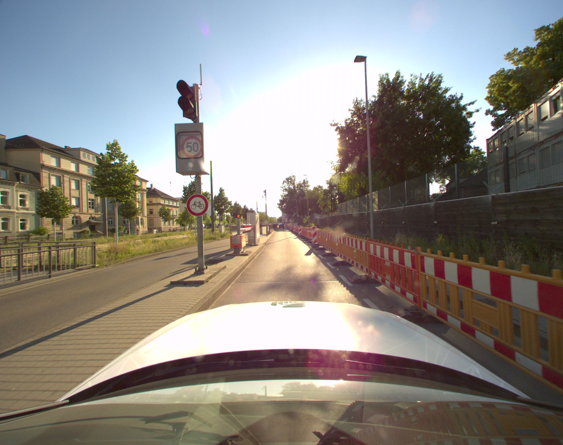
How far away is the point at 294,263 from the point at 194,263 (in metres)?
3.95

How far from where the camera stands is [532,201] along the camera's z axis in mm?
5451

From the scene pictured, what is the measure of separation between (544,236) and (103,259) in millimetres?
14658

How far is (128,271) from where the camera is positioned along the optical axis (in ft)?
23.4

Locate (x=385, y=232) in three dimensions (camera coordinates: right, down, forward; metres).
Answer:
(6.47, 0.74, 13.58)

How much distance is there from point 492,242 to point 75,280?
1251cm

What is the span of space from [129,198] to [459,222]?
15.2 meters

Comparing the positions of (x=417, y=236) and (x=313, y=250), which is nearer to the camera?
(x=417, y=236)

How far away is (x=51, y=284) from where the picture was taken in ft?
18.9

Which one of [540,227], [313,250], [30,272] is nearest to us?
[540,227]

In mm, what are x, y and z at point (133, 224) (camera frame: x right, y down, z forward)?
(-40461, 895, 56138)

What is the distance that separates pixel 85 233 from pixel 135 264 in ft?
155

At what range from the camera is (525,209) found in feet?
18.4

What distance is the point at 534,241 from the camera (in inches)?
211

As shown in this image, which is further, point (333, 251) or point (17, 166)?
point (17, 166)

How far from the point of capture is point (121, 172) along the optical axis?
11135 mm

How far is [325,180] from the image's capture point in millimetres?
70420

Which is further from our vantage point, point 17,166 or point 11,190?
point 17,166

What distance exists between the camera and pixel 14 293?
16.1ft

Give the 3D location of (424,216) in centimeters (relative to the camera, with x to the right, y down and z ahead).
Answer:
(643, -22, 970)

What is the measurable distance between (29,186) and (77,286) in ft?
158

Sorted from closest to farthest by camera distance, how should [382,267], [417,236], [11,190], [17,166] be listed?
[382,267], [417,236], [11,190], [17,166]

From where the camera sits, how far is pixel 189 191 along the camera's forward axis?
20.3 metres
